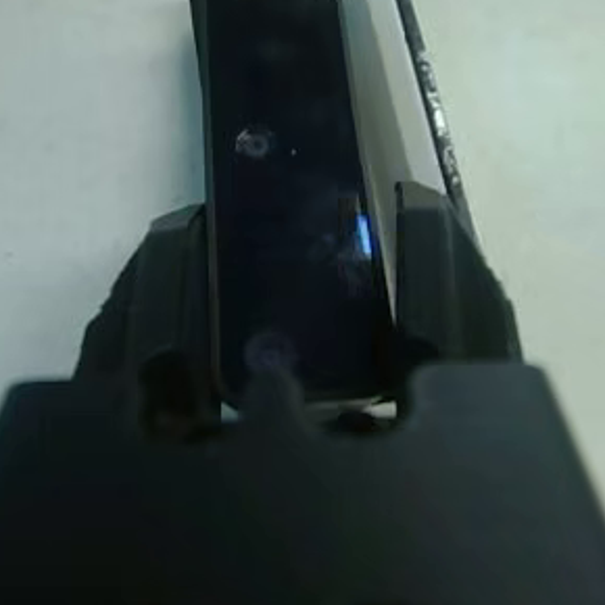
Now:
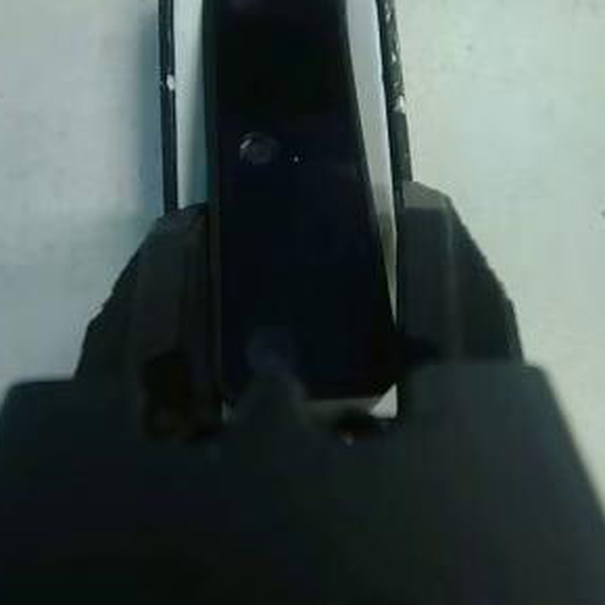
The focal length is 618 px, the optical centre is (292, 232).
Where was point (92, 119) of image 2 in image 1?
[141, 127]
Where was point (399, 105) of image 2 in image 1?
[411, 58]
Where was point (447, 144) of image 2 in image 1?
[472, 106]
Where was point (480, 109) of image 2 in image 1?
[501, 70]
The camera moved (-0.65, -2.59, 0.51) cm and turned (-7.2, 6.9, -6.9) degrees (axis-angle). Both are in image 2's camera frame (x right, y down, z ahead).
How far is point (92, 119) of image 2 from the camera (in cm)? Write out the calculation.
In image 1: (141, 127)
Lens distortion: small
Corrected for the turn = (141, 127) rotated by (7.2, -6.9, 6.9) degrees = (73, 16)
Parallax in y = 16 - 119 = -103 px
Pixels from centre = 16 - 232 = -216 px
Depth = (focal length * move down - pixels from centre * move ahead) / parallax = (618 * (-2.59) - (-216) * 0.51) / (-103) = (-1600.62 - (-110.16)) / (-103) = -1490.46 / (-103) = 14.5 cm
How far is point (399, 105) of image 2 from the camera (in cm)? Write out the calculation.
In image 1: (411, 58)
Lens distortion: small
Corrected for the turn = (411, 58) rotated by (7.2, -6.9, 6.9) degrees = (364, -13)
Parallax in y = -13 - 105 = -118 px
Pixels from centre = -13 - 232 = -245 px
Depth = (focal length * move down - pixels from centre * move ahead) / parallax = (618 * (-2.59) - (-245) * 0.51) / (-118) = (-1600.62 - (-124.95)) / (-118) = -1475.67 / (-118) = 12.5 cm
